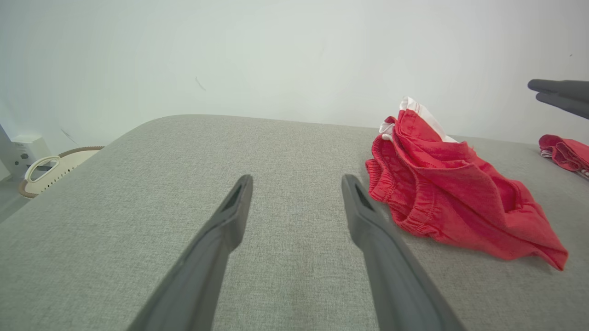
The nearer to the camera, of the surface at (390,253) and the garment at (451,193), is the surface at (390,253).
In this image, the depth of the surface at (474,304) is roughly 6.2 inches.
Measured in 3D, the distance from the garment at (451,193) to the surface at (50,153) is 40.3 inches.
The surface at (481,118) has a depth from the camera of 22.7 inches.
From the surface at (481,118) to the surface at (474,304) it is 23.6 inches.
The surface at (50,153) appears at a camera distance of 26.6 inches.
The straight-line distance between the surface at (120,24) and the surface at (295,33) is 16.2 inches.
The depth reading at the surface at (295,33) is 19.7 inches.
